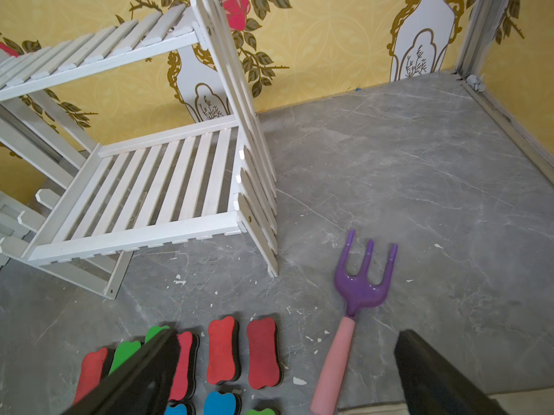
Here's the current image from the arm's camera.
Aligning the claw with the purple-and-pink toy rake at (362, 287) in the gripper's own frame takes 105 mm right and 139 mm down.
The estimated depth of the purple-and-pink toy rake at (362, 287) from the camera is 313 mm.
